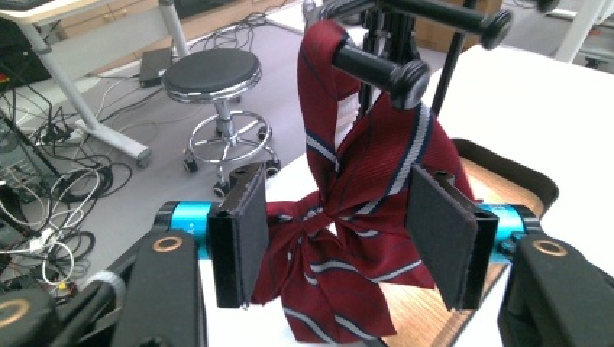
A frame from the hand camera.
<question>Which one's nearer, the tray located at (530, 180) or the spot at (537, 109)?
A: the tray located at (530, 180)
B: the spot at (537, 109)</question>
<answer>A</answer>
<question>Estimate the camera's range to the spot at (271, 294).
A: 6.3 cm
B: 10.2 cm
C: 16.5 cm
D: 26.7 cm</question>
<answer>C</answer>
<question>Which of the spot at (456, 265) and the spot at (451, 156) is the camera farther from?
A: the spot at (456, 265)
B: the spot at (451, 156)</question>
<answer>B</answer>
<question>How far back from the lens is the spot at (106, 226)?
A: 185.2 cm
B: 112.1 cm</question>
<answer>B</answer>
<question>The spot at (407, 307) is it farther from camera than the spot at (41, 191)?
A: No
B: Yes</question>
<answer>A</answer>
